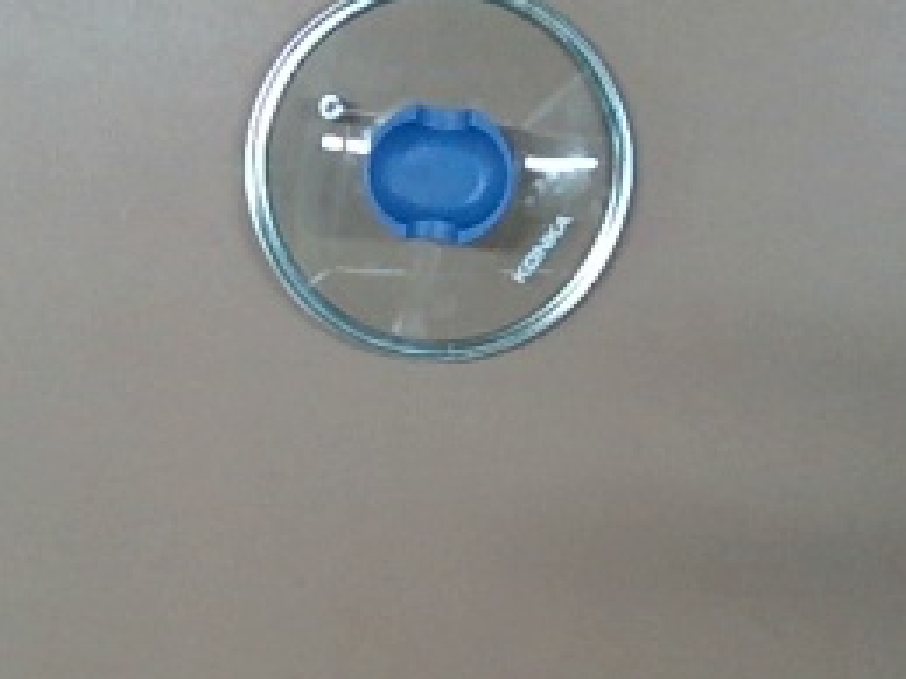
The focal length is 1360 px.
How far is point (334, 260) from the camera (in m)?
0.623
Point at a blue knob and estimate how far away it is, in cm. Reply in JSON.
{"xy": [442, 169], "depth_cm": 55.9}
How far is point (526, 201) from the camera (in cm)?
61.5
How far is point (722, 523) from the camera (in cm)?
63.4
